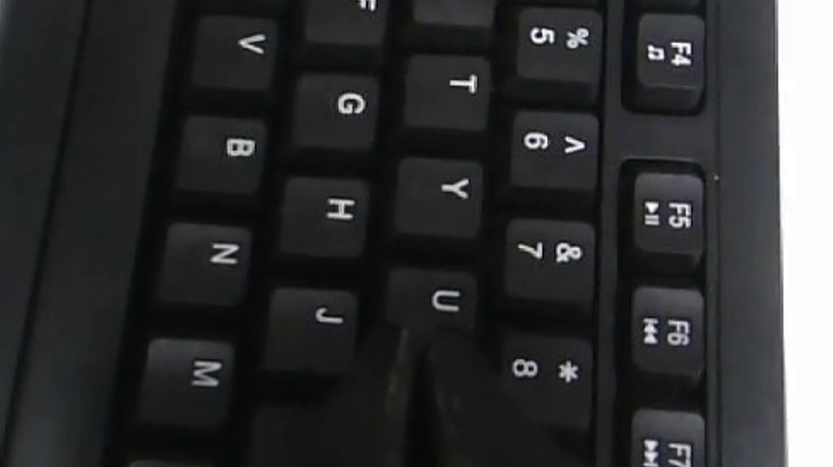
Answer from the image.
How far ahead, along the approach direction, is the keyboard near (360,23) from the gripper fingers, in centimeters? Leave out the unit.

5

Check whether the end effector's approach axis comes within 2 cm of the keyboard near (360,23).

No.

